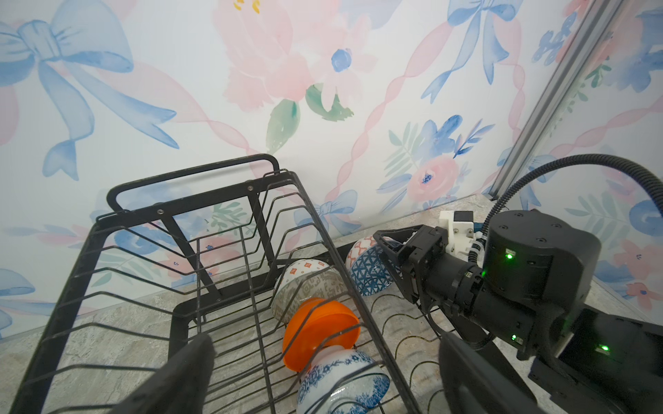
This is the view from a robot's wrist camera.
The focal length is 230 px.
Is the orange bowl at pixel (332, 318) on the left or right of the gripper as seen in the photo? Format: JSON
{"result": "right"}
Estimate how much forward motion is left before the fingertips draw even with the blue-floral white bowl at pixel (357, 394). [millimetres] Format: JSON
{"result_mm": 116}
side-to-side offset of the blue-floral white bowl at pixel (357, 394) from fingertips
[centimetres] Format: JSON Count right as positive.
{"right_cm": 4.5}
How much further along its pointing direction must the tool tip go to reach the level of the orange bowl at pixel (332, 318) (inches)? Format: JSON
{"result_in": 6.0}
